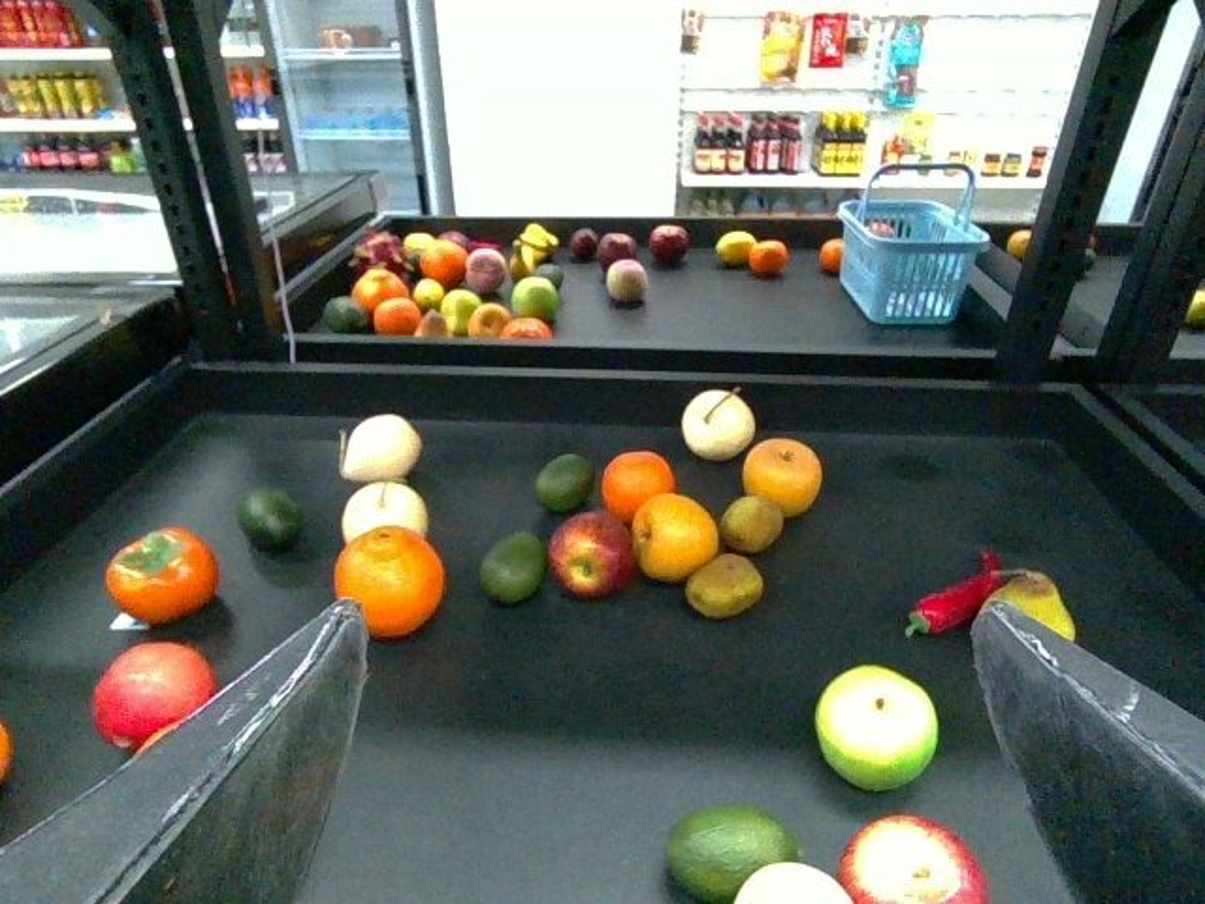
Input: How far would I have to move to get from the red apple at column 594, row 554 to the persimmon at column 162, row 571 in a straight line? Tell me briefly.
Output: Looks like 38.9 centimeters.
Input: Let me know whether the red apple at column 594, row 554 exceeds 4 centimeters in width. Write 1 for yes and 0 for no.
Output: 1
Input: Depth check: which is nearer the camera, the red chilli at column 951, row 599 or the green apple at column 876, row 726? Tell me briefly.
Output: the green apple
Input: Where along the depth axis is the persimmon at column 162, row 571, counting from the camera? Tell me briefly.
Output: That's 67.1 centimeters.
